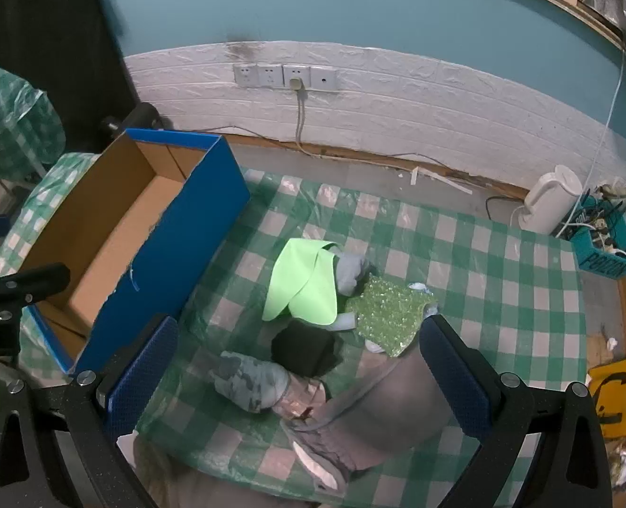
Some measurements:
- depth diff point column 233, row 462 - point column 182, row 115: -0.745 metres
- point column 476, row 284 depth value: 0.351 metres
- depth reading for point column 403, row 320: 0.275 metres
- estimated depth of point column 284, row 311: 0.327 metres
